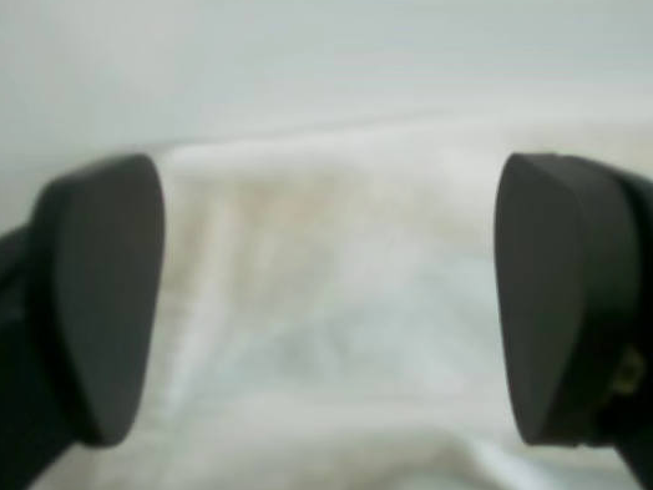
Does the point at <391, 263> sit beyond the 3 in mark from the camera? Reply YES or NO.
YES
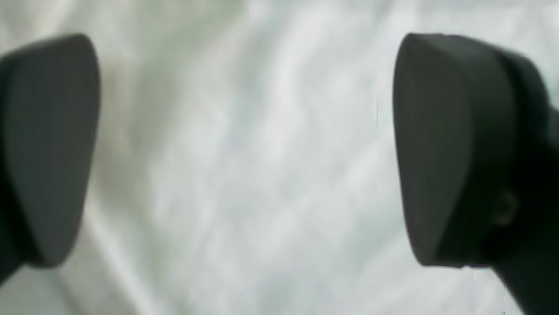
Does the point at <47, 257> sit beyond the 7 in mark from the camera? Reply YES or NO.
NO
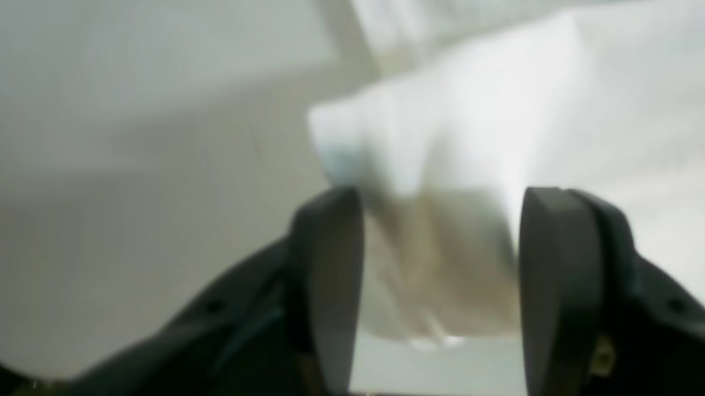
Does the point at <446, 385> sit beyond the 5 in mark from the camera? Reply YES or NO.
YES
